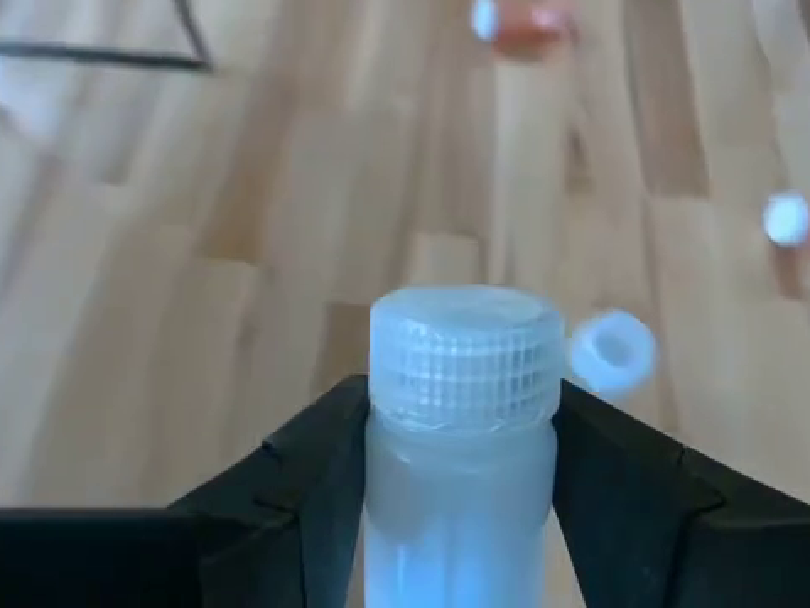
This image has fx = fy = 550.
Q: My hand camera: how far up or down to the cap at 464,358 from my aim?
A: 0.8 in up
